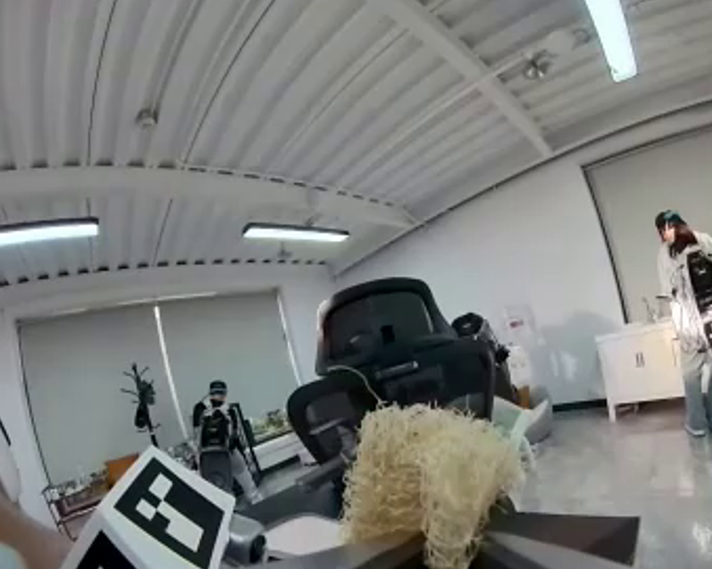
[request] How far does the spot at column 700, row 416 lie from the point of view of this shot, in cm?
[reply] The depth is 112.9 cm.
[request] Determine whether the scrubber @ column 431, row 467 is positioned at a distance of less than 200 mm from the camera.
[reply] yes
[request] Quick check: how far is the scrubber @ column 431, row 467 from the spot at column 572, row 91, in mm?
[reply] About 3214 mm, straight-line.
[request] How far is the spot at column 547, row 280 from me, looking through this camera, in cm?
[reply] Estimated at 288.5 cm.
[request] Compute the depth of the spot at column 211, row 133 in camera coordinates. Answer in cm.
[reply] About 233.7 cm from the camera.
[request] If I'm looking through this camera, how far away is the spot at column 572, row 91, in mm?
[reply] 2201 mm.
